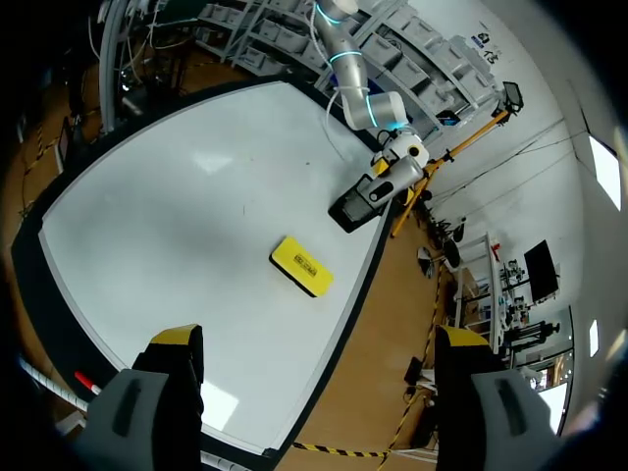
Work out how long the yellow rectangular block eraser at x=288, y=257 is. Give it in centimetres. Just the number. 10.9
